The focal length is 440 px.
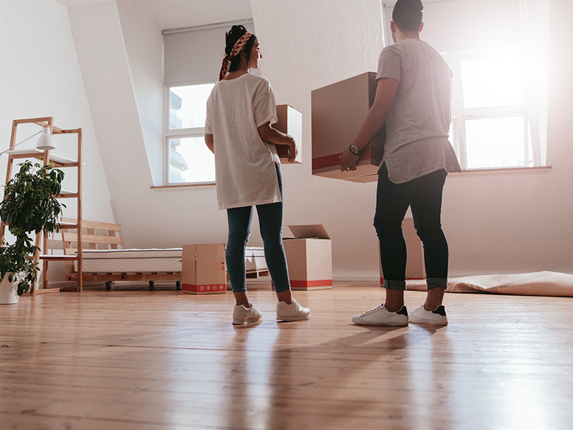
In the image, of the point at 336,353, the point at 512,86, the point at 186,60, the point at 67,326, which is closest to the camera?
the point at 336,353

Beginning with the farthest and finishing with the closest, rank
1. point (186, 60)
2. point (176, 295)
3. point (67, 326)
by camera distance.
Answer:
point (186, 60) > point (176, 295) > point (67, 326)

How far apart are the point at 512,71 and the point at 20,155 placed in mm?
4282

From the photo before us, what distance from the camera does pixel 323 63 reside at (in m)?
3.72

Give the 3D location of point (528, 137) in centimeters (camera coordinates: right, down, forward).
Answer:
(229, -74, 406)

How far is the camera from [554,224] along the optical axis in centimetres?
378

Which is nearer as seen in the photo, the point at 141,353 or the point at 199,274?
the point at 141,353

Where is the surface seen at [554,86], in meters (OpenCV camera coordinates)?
(2.15, -1.03, 3.44)

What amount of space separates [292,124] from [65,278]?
128 inches

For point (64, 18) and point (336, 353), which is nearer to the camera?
point (336, 353)

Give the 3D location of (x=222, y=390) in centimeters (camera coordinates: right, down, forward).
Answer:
(-12, 33, 82)

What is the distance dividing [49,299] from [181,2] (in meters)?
3.11

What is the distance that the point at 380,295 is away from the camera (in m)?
2.78

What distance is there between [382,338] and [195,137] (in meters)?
4.07

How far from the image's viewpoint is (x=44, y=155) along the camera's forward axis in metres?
3.21

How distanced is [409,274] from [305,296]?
1.27 m

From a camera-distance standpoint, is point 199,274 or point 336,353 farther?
point 199,274

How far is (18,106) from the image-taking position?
3.65 meters

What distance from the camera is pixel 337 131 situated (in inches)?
66.7

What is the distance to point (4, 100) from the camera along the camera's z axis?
138 inches

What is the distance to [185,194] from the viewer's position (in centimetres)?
462

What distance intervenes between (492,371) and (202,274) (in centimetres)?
262

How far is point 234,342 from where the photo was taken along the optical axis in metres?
1.28
